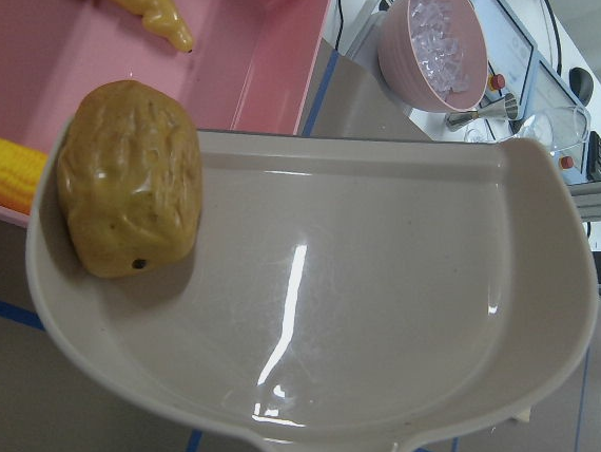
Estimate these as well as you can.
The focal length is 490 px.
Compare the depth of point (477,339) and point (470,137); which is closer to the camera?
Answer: point (477,339)
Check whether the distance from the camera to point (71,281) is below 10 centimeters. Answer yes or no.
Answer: no
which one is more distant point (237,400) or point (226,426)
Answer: Point (237,400), it's more distant.
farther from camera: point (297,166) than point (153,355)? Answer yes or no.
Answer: yes
